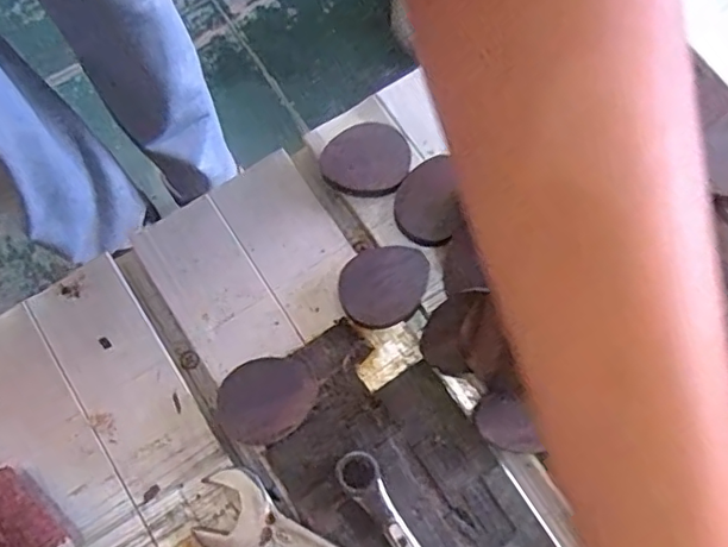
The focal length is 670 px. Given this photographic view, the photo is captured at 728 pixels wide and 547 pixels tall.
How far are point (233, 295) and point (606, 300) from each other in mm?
193

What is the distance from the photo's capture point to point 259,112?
120.9cm

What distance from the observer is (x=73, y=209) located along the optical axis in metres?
0.88

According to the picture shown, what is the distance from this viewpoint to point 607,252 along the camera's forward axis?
0.18m

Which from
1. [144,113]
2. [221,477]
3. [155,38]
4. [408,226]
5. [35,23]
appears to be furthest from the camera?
[35,23]

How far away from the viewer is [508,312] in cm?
20.6

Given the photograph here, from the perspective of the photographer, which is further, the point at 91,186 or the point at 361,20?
the point at 361,20

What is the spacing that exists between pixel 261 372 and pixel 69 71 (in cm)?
108.9

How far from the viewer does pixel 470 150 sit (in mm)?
216

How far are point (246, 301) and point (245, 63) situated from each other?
1.00 m

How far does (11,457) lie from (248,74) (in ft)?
3.37

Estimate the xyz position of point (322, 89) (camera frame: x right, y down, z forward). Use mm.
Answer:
(-73, -328, 1203)

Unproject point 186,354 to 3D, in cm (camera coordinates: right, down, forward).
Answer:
(-8.6, 4.0, 32.7)

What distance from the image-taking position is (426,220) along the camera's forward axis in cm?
32.0

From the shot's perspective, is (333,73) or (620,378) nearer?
(620,378)

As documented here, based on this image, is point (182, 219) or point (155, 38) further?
point (155, 38)

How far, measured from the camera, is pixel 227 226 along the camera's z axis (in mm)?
331

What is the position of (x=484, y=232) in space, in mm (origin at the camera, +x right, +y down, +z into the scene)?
(38, -13, 215)

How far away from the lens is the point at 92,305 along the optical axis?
32.1cm

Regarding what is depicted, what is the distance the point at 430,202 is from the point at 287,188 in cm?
7.2

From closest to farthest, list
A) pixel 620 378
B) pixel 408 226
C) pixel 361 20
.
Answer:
pixel 620 378 → pixel 408 226 → pixel 361 20

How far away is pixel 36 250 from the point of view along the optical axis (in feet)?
3.66

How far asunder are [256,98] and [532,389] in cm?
110.0
